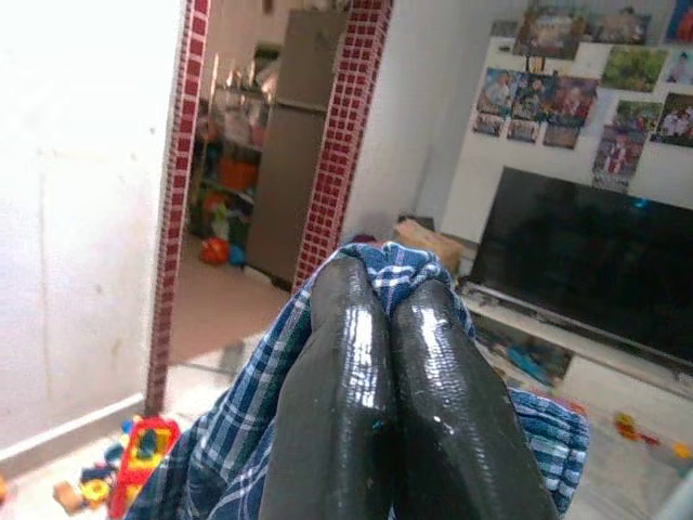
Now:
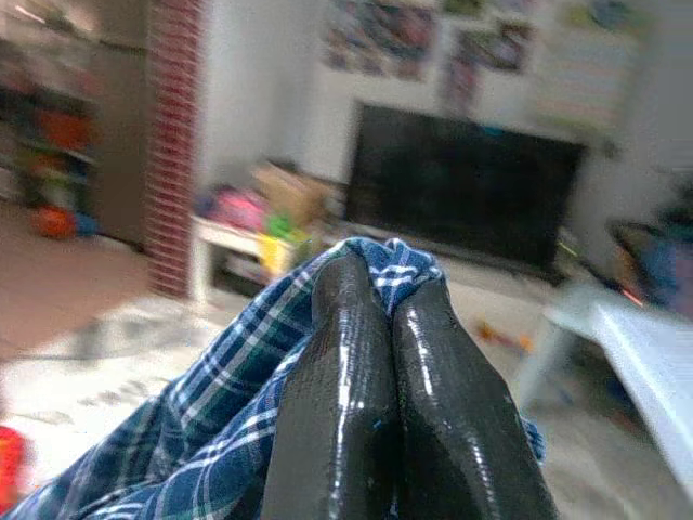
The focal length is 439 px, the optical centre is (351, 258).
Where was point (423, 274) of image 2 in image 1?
on the gripper
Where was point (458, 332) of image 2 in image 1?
on the gripper
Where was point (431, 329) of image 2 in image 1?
on the gripper
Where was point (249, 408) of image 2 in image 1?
on the gripper
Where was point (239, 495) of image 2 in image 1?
on the gripper
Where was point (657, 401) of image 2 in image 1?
out of view
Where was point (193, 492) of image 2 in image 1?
on the gripper
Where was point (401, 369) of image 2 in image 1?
on the gripper
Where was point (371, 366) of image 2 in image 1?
on the gripper
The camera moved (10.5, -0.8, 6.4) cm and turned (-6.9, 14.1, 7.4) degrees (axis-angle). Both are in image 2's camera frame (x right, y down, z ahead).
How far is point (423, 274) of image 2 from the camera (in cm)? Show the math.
Match in image 1: it moves with the camera, so can't triangulate
Depth by eye ~ 8.7 cm
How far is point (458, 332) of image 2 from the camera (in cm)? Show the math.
Match in image 1: it moves with the camera, so can't triangulate
Depth by eye ~ 6.9 cm
